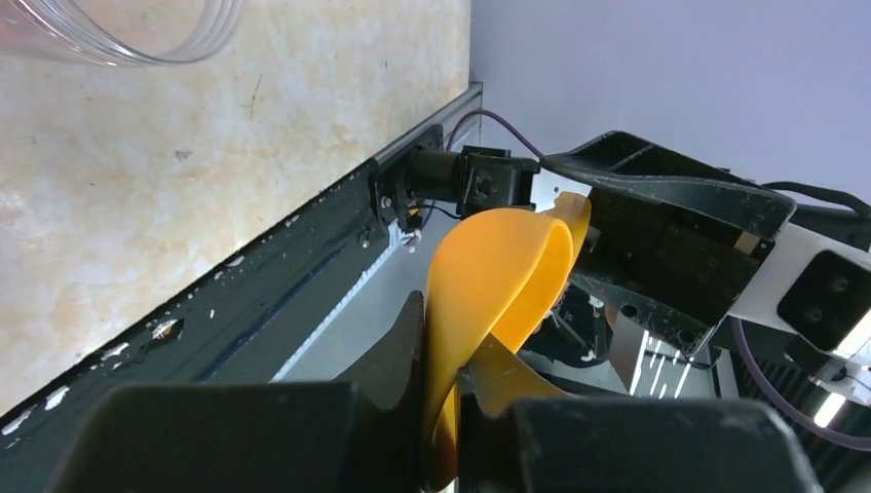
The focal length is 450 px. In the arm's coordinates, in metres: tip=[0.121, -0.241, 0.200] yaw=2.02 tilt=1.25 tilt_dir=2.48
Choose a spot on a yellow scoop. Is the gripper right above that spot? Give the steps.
Yellow scoop: at (503, 259)
Spot straight below the gripper: (67, 228)
Error right in the picture ≈ -0.013 m, after correcting for the viewing angle (in raw pixels, the point is right of the landing spot)
Error up in the picture ≈ 0.026 m, after correcting for the viewing angle (in raw pixels, the point is below the landing spot)
Picture right, in the arm's axes = (cos(yaw), sin(yaw)) = (cos(2.02), sin(2.02)) = (-0.434, 0.901)
Picture up, in the arm's axes = (-sin(yaw), cos(yaw)) = (-0.901, -0.434)
Move = error right · picture right + error up · picture up = -0.013 · (-0.434, 0.901) + 0.026 · (-0.901, -0.434) = (-0.018, -0.023) m
New position = tip + move = (0.121, -0.241) + (-0.018, -0.023) = (0.103, -0.264) m
Distance to move = √((-0.018)² + (-0.023)²) = 0.029 m
Lined up (within 0.02 m)? 0.029 ≥ 0.02, so no
